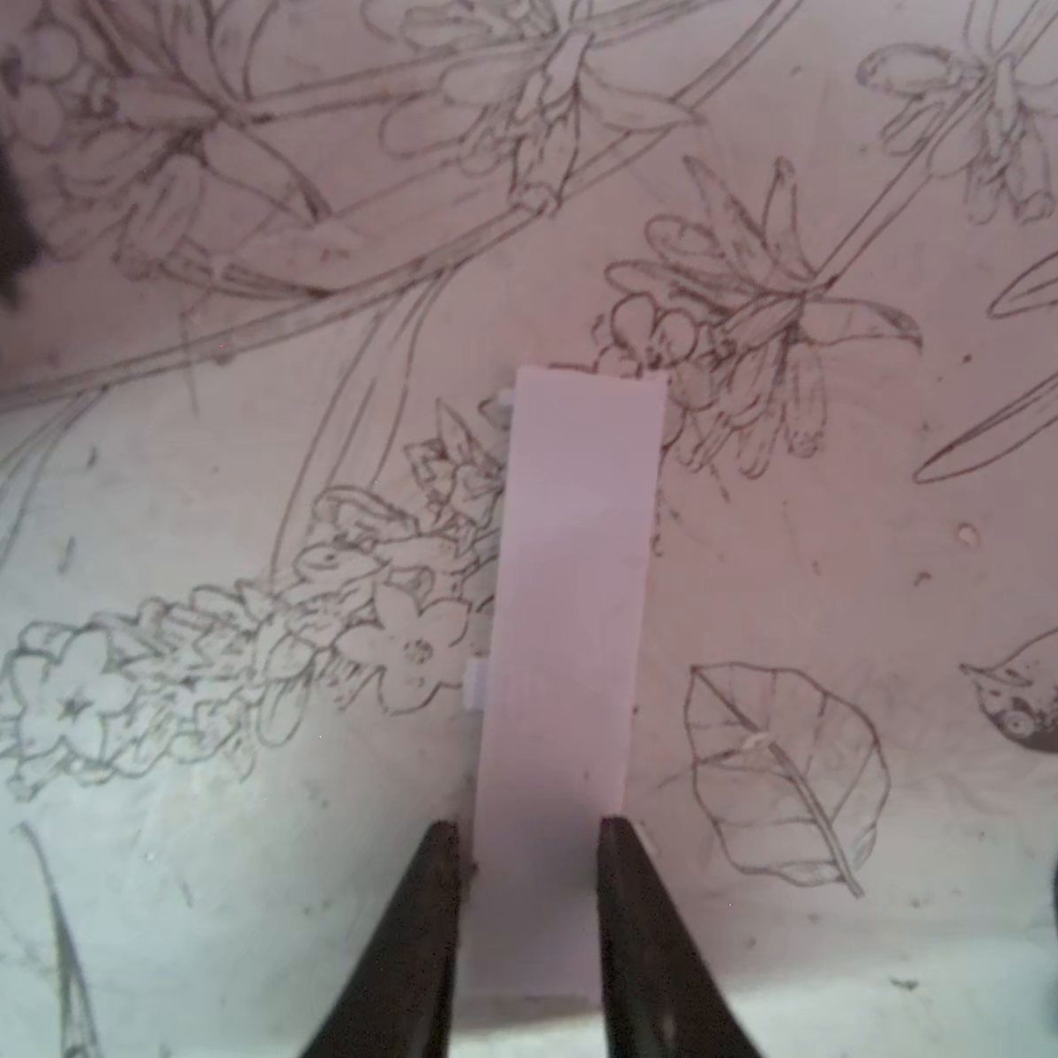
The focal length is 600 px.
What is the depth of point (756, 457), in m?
0.099
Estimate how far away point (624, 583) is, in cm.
9.6
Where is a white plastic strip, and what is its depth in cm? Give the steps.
Location: (587, 424)
Edge pixels: (528, 996), (592, 376)
Size in the image = sqrt((592 - 528)^2 + (996 - 376)^2) = 623 px
Real size: about 9.5 cm
Depth = focal length * real size / size in the image = 600 * 9.5 / 623 = 9.1 cm
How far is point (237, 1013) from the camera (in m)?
0.097
